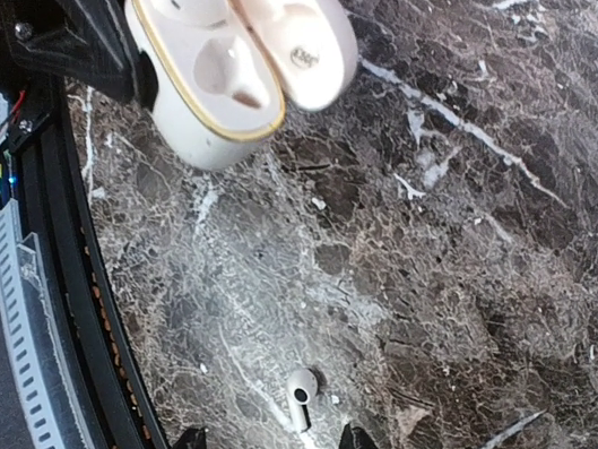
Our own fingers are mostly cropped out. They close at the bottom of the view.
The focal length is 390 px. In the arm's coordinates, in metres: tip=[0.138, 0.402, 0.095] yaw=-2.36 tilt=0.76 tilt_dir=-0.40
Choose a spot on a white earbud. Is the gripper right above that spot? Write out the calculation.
White earbud: at (301, 383)
Where the gripper would land: (334, 402)
Offset right in the image ≈ -0.011 m
Offset up in the image ≈ 0.010 m
Image right, in the arm's axes = (cos(yaw), sin(yaw)) = (cos(-2.36), sin(-2.36)) = (-0.710, -0.704)
Image up, in the arm's axes = (-sin(yaw), cos(yaw)) = (0.704, -0.710)
Move = offset right × image right + offset up × image up = -0.011 × (-0.710, -0.704) + 0.010 × (0.704, -0.710) = (0.015, 0.001) m
Goal = tip + move = (0.138, 0.402) + (0.015, 0.001) = (0.153, 0.403) m
Distance to move = √(0.015² + 0.001²) = 0.015 m
Lined up (within 0.02 m)? 0.015 < 0.02, so yes
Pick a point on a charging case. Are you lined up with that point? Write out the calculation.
Charging case: at (228, 42)
Where the gripper would land: (334, 402)
Offset right in the image ≈ 0.006 m (measured in the arm's xy plane; from this camera angle, the point appears left of the landing spot)
Offset up in the image ≈ 0.088 m
Image right, in the arm's axes = (cos(yaw), sin(yaw)) = (cos(-2.36), sin(-2.36)) = (-0.710, -0.704)
Image up, in the arm's axes = (-sin(yaw), cos(yaw)) = (0.704, -0.710)
Move = offset right × image right + offset up × image up = 0.006 × (-0.710, -0.704) + 0.088 × (0.704, -0.710) = (0.058, -0.067) m
Goal = tip + move = (0.138, 0.402) + (0.058, -0.067) = (0.196, 0.335) m
Distance to move = √(0.058² + (-0.067)²) = 0.089 m
Lined up (within 0.02 m)? 0.089 ≥ 0.02, so no
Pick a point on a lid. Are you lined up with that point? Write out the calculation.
Lid: at (299, 22)
Where the gripper would land: (334, 402)
Offset right in the image ≈ 0.021 m (measured in the arm's xy plane; from this camera angle, the point appears left of the landing spot)
Offset up in the image ≈ 0.091 m
Image right, in the arm's axes = (cos(yaw), sin(yaw)) = (cos(-2.36), sin(-2.36)) = (-0.710, -0.704)
Image up, in the arm's axes = (-sin(yaw), cos(yaw)) = (0.704, -0.710)
Move = offset right × image right + offset up × image up = 0.021 × (-0.710, -0.704) + 0.091 × (0.704, -0.710) = (0.049, -0.079) m
Goal = tip + move = (0.138, 0.402) + (0.049, -0.079) = (0.187, 0.323) m
Distance to move = √(0.049² + (-0.079)²) = 0.093 m
Lined up (within 0.02 m)? 0.093 ≥ 0.02, so no
